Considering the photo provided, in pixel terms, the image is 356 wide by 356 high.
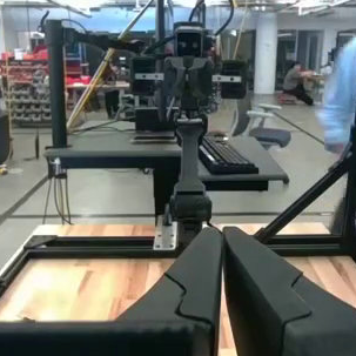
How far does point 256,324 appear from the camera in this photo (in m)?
0.070

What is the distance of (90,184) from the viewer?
3.208 m

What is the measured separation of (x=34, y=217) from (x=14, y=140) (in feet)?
7.062

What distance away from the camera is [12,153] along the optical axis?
13.915ft

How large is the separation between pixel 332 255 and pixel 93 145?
0.518m

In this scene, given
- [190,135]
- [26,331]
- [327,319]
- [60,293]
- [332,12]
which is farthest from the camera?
[332,12]

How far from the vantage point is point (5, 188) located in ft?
10.456

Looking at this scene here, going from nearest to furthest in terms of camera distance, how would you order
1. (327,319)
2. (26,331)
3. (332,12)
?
(26,331), (327,319), (332,12)

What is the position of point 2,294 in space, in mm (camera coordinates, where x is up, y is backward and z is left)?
(-196, -643, 294)

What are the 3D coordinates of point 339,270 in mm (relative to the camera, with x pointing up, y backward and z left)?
(-165, -667, -286)

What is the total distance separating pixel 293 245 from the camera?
0.757 meters

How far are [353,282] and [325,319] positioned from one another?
657 millimetres

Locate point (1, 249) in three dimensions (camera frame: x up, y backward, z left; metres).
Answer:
(-0.435, -2.321, 1.068)

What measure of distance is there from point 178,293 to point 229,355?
0.494 meters

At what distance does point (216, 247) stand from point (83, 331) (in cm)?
5.9

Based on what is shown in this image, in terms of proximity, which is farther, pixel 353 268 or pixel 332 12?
pixel 332 12

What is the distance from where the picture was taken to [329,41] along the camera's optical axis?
429.7 centimetres

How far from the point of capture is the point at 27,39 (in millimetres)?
4457

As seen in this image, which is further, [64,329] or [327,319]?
[327,319]

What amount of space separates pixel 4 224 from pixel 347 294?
2.476 m

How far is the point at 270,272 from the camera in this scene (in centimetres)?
7.5

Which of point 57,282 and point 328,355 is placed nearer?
point 328,355

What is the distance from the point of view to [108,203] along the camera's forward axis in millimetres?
2865
